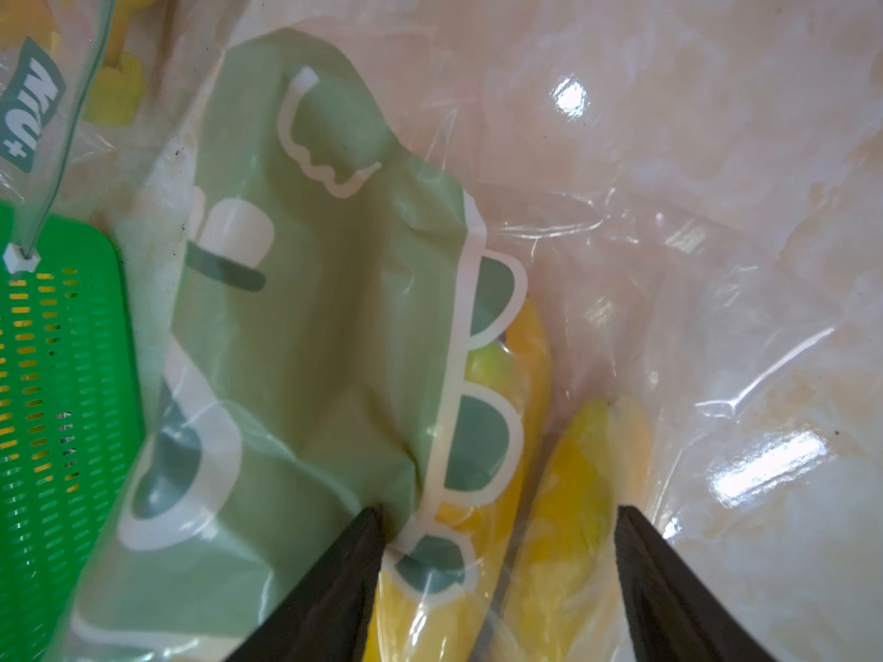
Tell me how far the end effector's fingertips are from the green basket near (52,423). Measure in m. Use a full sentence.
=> Right now, the green basket is 0.297 m from the gripper tips.
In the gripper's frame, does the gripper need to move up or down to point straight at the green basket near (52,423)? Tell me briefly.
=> Move the gripper down.
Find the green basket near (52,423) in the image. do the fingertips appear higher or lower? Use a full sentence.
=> In the image, the fingertips appear lower than the green basket near (52,423).
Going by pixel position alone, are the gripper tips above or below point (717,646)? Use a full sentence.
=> The gripper tips appear above point (717,646) in the image.
